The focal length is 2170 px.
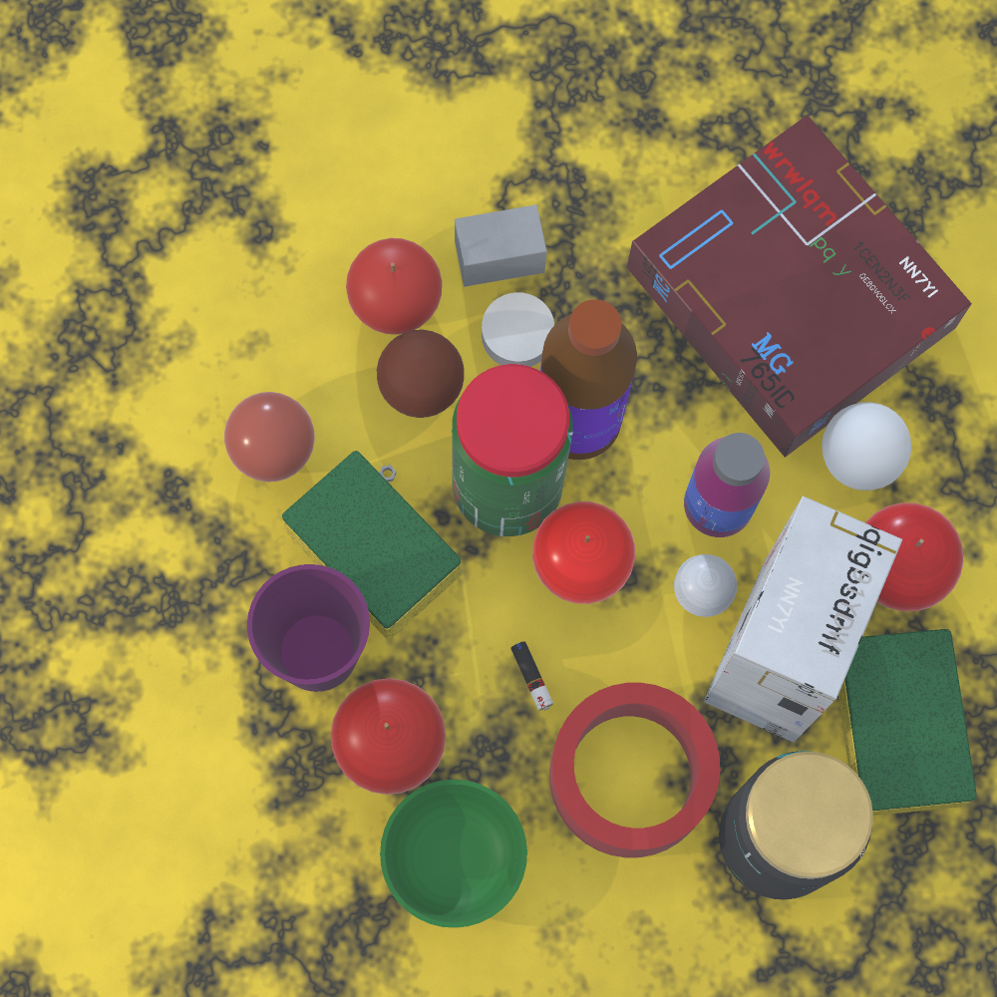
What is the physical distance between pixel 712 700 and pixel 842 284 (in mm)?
282

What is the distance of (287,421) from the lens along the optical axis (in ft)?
4.471

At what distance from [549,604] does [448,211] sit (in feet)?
0.914

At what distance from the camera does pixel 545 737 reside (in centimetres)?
136.8

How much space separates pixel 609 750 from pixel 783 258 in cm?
33.6

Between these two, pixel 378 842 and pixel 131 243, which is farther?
pixel 131 243

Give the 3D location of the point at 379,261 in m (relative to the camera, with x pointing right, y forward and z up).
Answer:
(-0.076, 1.390, 0.152)

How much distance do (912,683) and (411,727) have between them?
1.028 feet

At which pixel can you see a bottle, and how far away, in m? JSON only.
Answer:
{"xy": [727, 485], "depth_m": 1.317}

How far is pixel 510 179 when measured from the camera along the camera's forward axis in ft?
4.813

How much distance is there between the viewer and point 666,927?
4.391 feet

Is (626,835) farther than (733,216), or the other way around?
(733,216)

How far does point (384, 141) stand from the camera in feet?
4.832

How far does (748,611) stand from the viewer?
1294 mm

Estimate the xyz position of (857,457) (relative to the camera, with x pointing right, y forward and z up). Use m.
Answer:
(0.227, 1.367, 0.026)

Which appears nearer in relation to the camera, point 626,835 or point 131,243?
point 626,835

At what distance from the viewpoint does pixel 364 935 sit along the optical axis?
133.4cm

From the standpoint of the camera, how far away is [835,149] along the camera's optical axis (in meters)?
1.424
